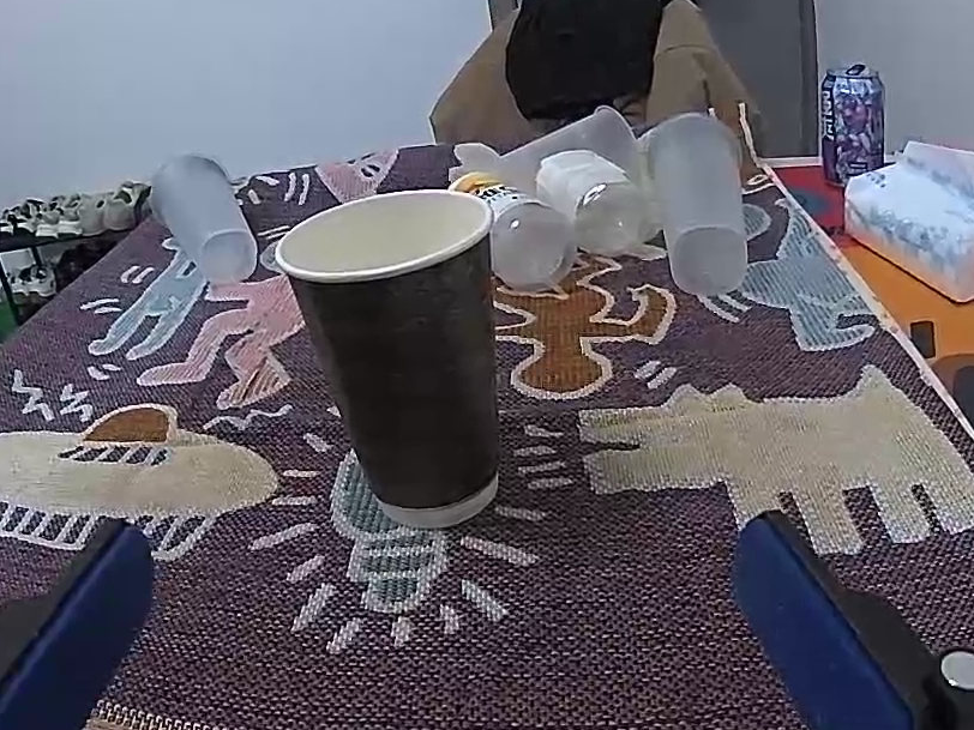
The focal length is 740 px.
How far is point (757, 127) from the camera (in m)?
1.027
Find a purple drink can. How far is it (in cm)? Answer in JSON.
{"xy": [849, 94], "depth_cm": 59.5}
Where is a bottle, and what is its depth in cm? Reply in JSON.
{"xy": [530, 235], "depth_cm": 51.3}
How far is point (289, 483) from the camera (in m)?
0.375
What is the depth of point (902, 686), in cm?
6.4
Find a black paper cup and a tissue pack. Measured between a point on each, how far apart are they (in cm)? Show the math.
Black paper cup: pixel (390, 272), depth ≈ 26.0 cm
Tissue pack: pixel (930, 213), depth ≈ 44.1 cm
Gap across the image ≈ 37.2 cm
Depth gap = 44.1 - 26.0 = 18.1 cm
Distance = √(gap across the image² + depth gap²) = √(37.2² + 18.1²) = 41.4 cm
